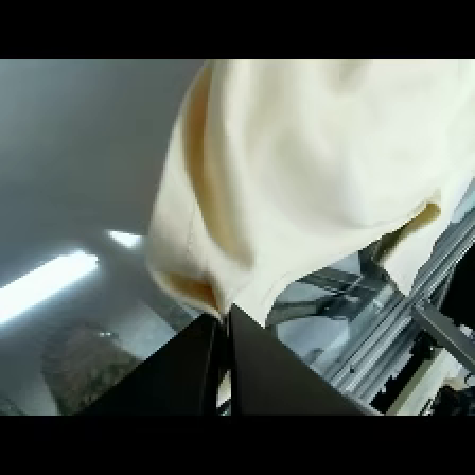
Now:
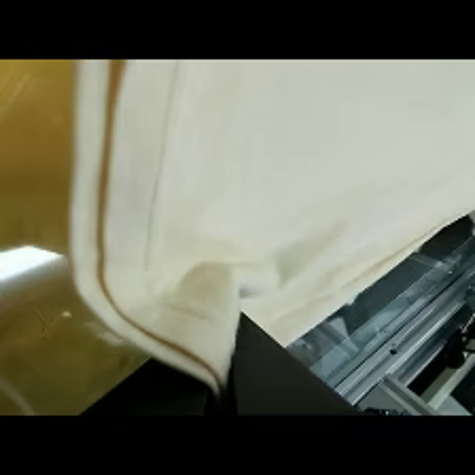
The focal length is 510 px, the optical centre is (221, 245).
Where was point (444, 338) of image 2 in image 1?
[409, 340]
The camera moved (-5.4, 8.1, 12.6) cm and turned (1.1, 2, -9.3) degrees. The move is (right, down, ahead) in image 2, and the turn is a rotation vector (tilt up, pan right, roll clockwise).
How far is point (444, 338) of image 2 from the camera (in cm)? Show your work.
Match in image 1: (409, 340)
Lens distortion: small
Without the rotation = (409, 340) rotated by (-1.1, -2, 9.3) degrees = (371, 377)
Shift in x = 371 − 444 = -73 px
Pixels from centre = 371 − 221 = 150 px
Depth = (focal length × move right − pixels from centre × move ahead) ÷ shift = (510 × (-5.4) − 150 × 12.6) ÷ (-73) = (-2754 − 1890) ÷ (-73) = -4644 ÷ (-73) = 63.6 cm
